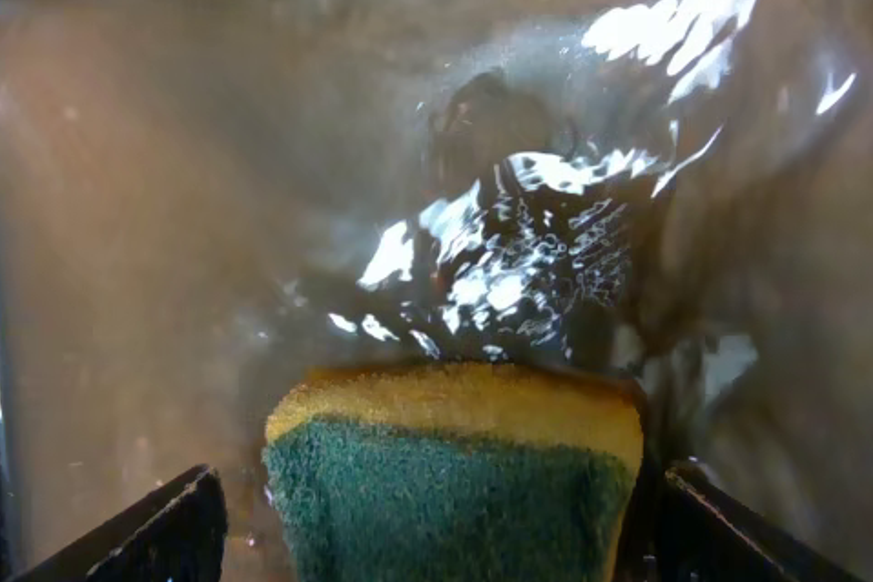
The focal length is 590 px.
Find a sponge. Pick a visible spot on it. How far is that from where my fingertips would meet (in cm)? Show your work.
Where the fingertips would meet: pixel (436, 499), depth: about 9.5 cm
Sponge: pixel (452, 469), depth: about 8.3 cm
Ahead = object depth - fingertip depth = 8.3 - 9.5 = -1.2 cm
Right of the fingertips: about 0.2 cm
Down from the fingertips: about -0.9 cm
Distance = sqrt(ahead^2 + right^2 + down^2) = sqrt((-1.2)^2 + 0.2^2 + (-0.9)^2) = 1.5 cm
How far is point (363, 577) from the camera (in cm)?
8.6
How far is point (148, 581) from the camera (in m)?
0.072
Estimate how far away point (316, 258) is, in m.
0.104
